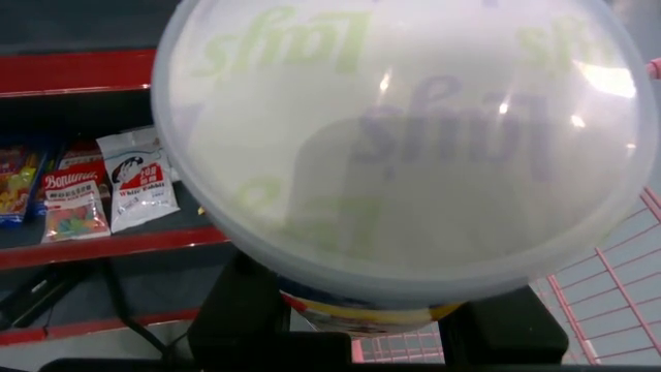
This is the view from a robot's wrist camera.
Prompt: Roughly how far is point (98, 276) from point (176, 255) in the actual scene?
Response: 23.3 cm

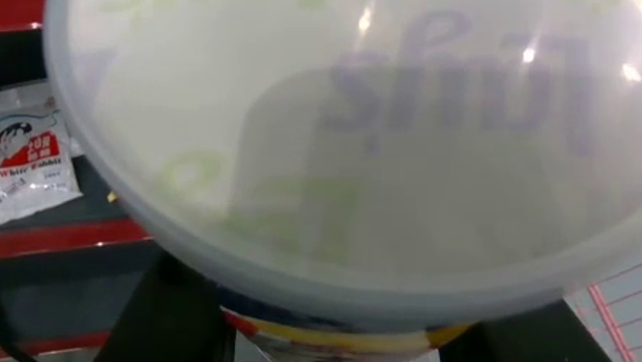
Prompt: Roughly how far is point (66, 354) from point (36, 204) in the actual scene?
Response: 48.8 cm

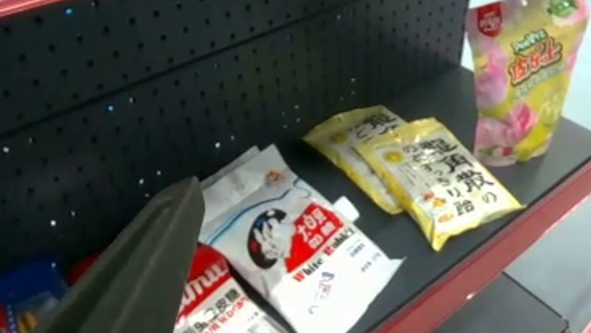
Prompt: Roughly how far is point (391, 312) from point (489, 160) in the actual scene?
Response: 26.1 cm

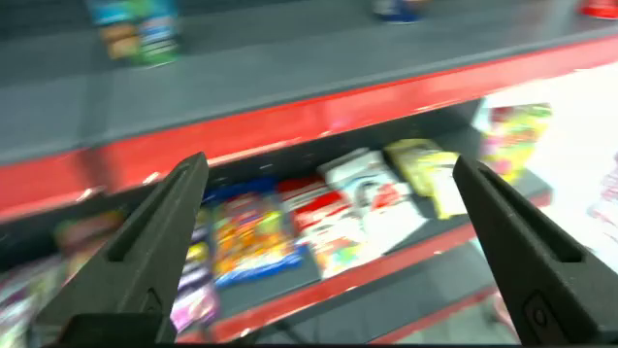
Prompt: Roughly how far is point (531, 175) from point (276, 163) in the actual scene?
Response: 66.0 cm

